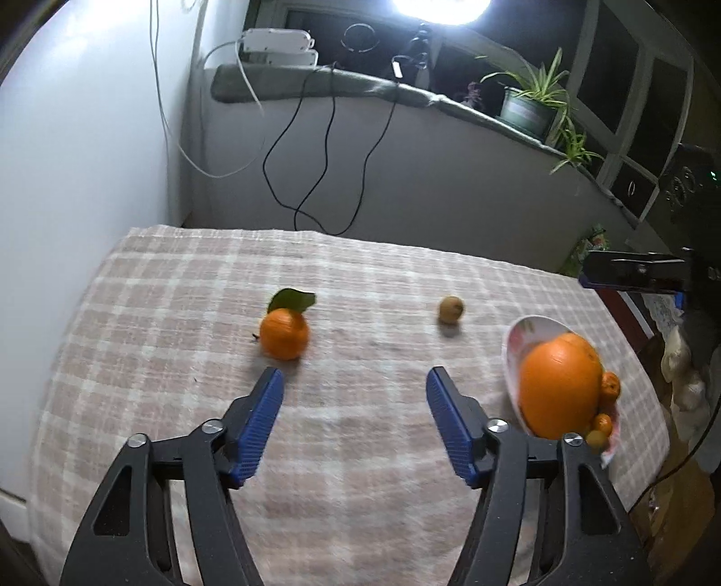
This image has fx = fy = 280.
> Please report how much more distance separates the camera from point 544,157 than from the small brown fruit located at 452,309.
Approximately 26.8 centimetres.
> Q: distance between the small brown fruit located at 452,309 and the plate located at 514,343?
Approximately 7.0 centimetres.
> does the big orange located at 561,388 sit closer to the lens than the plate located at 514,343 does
Yes.
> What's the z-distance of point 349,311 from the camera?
Approximately 24.8 centimetres.
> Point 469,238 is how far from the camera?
Approximately 68.9 centimetres.
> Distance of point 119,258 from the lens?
Approximately 22.3 centimetres.
